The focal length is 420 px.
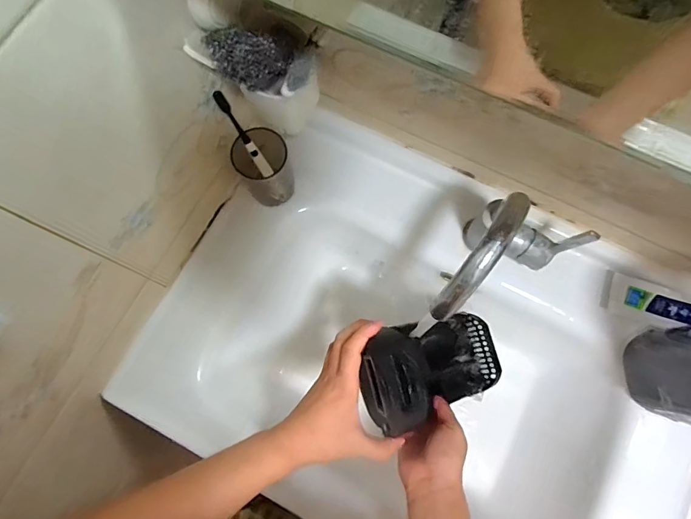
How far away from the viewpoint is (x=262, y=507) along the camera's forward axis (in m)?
0.58

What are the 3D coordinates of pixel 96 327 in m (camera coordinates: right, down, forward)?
(-0.282, 0.077, 0.475)

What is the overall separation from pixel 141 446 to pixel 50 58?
1.836 ft

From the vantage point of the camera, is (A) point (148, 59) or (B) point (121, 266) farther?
(B) point (121, 266)

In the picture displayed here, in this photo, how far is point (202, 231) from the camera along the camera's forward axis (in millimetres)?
590

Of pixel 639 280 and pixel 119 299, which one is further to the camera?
pixel 639 280

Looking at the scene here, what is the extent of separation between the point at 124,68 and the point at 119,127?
0.05 m

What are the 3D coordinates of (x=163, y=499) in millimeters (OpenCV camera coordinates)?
(-149, 197, 345)

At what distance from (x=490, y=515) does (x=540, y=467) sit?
0.10m

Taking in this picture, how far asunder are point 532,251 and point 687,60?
25.7cm

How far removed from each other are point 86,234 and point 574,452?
25.47 inches

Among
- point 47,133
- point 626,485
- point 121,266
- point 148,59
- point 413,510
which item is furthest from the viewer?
point 626,485

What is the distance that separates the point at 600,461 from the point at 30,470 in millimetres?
691

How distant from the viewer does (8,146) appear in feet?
0.97

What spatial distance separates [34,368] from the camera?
416 mm

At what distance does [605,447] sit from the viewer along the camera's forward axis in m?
0.54

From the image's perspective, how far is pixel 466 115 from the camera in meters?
0.49

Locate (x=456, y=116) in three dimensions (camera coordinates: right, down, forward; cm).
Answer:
(13.3, -17.0, 50.1)

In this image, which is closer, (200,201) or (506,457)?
(200,201)

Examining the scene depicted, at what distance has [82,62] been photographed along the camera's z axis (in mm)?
313

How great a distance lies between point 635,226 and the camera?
0.54 meters

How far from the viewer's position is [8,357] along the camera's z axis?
388 millimetres

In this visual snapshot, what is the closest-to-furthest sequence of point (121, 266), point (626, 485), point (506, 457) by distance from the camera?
1. point (121, 266)
2. point (626, 485)
3. point (506, 457)
